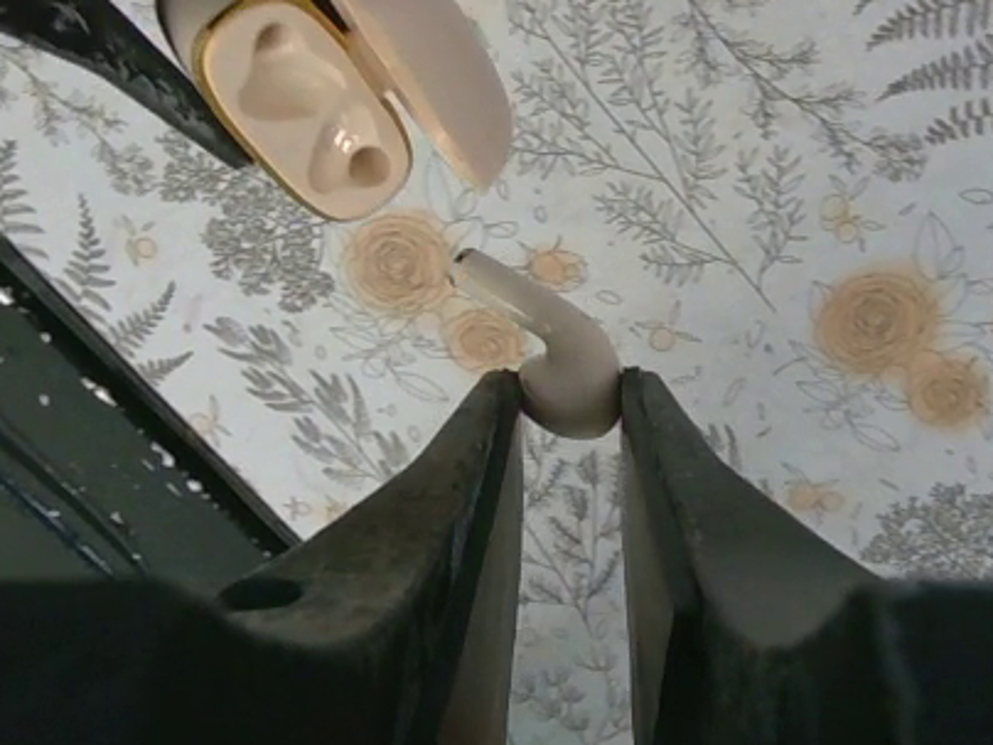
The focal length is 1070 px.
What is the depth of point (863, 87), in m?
0.352
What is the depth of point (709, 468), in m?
0.103
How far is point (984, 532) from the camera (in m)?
0.420
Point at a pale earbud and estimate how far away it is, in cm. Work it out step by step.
Location: (571, 379)
Endpoints: (506, 266), (598, 434)
Apparent span = √((598 - 506)² + (434 - 266)²) = 192 px
Physical span ≈ 2.7 cm
Distance = focal length × physical span / apparent span = 1070 × 2.7 / 192 = 15.0 cm
